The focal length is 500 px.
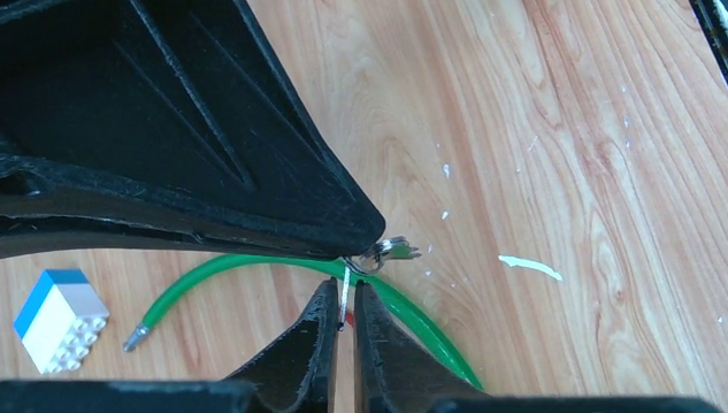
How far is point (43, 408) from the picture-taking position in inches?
1.25

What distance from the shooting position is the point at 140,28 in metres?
0.103

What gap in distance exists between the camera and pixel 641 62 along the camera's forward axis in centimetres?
25.4

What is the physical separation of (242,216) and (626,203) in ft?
0.690

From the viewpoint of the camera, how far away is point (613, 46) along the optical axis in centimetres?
26.0

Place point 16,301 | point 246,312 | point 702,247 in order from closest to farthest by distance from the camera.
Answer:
point 702,247, point 246,312, point 16,301

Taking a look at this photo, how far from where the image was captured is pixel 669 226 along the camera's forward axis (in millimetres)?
239

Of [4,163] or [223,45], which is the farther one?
[223,45]

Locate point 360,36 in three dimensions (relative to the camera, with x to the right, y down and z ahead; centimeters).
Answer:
(-0.3, -11.0, 32.8)

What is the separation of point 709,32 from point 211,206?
0.256 meters

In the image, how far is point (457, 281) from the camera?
0.921 feet

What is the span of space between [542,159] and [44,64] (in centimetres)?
23.3

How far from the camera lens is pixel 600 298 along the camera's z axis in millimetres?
248

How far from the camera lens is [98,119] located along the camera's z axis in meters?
0.098

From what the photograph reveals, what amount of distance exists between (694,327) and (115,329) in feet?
1.310

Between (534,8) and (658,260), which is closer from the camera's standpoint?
(658,260)

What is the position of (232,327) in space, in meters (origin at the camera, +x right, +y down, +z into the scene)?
(-0.093, 0.086, 0.346)

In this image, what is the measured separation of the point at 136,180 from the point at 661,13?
0.262 m

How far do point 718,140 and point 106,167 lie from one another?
257 mm

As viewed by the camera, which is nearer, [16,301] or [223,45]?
[223,45]

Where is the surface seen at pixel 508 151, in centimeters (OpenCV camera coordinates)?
(7.9, -3.0, 27.7)

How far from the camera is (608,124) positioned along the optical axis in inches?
10.09

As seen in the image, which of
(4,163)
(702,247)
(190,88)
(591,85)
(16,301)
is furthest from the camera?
(16,301)
